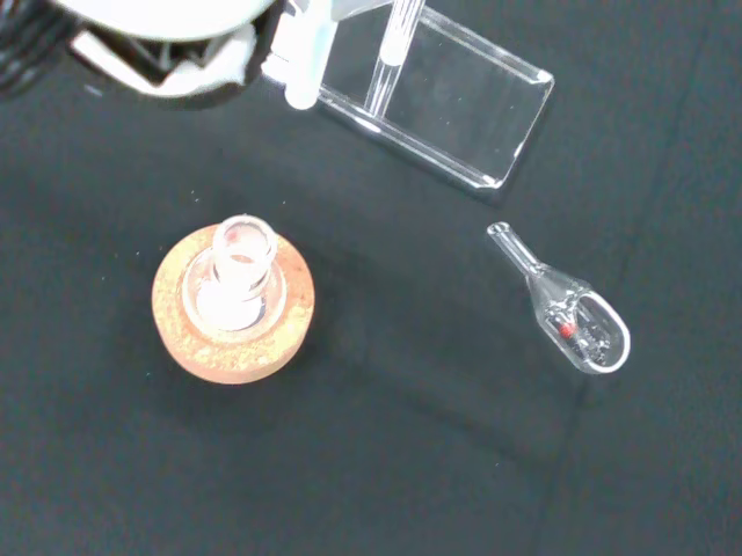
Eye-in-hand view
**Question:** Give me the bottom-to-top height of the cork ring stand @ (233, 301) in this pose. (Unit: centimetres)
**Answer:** Its top is 8.7 cm up.

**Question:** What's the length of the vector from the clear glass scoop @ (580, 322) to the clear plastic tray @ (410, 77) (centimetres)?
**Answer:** Roughly 18.7 cm in a straight line.

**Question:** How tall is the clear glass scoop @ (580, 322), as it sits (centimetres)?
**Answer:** It stands 2.1 cm high.

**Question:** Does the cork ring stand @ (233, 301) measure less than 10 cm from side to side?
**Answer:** Yep

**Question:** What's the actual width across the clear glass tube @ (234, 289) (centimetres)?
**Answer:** Around 4.8 cm across.

